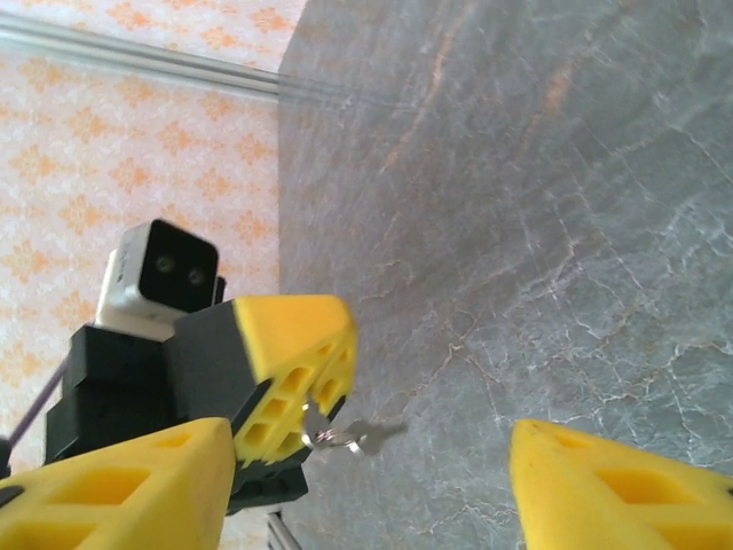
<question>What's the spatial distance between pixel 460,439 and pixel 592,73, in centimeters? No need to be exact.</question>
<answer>Approx. 20 centimeters.</answer>
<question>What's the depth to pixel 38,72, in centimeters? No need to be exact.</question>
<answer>Approx. 66 centimeters.</answer>
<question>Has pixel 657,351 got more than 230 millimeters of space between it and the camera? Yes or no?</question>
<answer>No.</answer>
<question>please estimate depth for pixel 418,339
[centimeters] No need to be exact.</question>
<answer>Approx. 31 centimeters.</answer>
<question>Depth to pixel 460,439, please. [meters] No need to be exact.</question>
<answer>Approx. 0.26 meters.</answer>
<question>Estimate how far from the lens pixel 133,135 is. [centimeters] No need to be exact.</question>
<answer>Approx. 70 centimeters.</answer>
